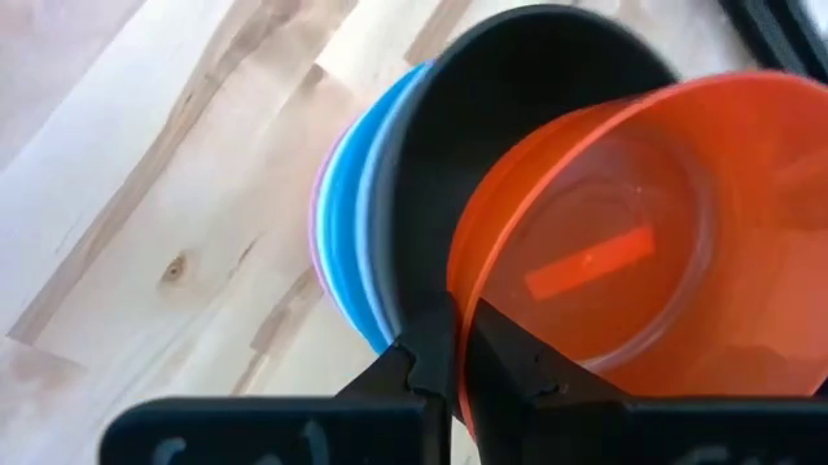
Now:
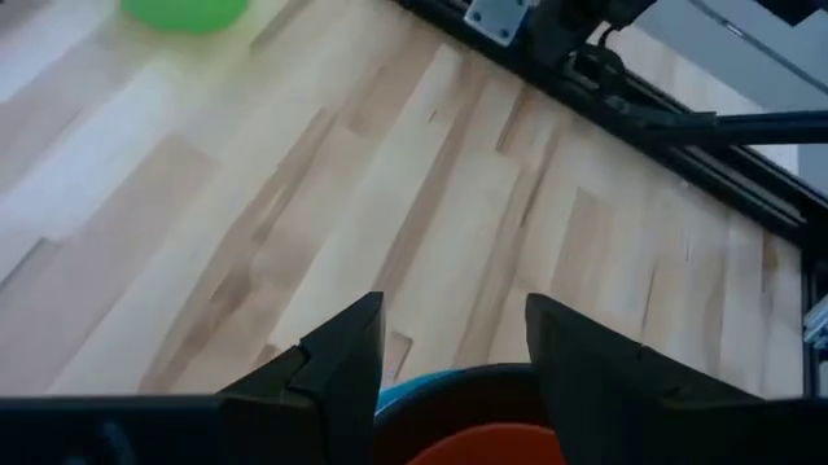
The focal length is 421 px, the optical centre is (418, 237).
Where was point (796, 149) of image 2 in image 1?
out of view
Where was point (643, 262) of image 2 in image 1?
hidden
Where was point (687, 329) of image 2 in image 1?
hidden
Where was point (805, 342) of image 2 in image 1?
hidden
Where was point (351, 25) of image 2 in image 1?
out of view
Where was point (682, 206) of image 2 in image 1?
[711, 41]
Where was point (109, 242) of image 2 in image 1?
out of view
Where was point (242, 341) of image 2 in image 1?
[292, 55]
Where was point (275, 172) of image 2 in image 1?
out of view
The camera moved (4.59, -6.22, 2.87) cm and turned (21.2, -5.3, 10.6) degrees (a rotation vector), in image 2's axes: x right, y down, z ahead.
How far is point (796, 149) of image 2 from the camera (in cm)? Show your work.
In image 1: out of view, so can't triangulate
Depth by eye ≈ 49.6 cm
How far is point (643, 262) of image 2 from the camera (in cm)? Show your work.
In image 1: hidden, so can't triangulate
Depth by eye ≈ 38.2 cm
